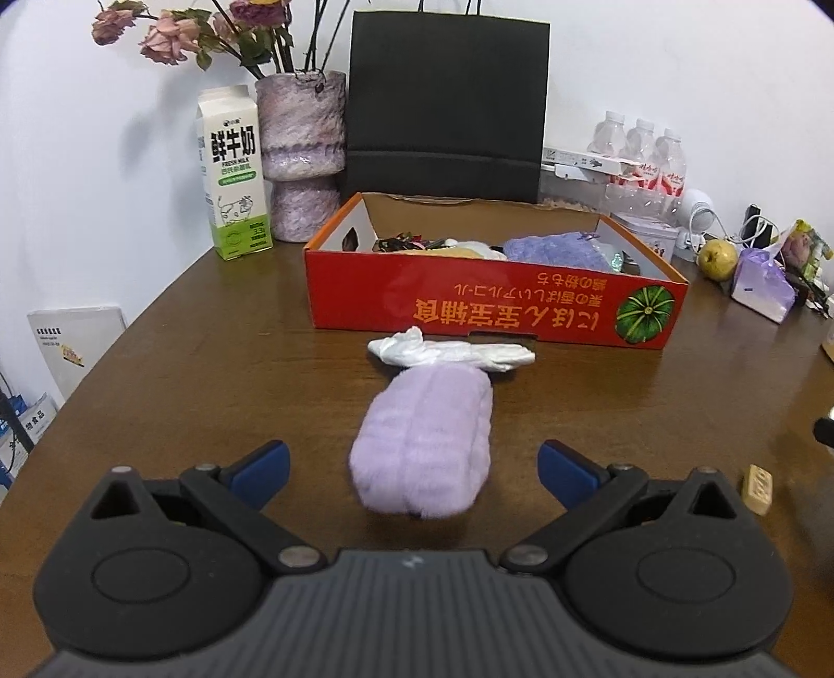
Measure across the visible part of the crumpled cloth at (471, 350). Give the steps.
Actual span ≈ 11.5 cm
Endpoints: (367, 345), (533, 353)
Span in the image = sqrt((533 - 367)^2 + (353 - 345)^2) = 166 px
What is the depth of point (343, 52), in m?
0.458
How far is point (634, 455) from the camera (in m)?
0.213
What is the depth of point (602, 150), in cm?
51.9
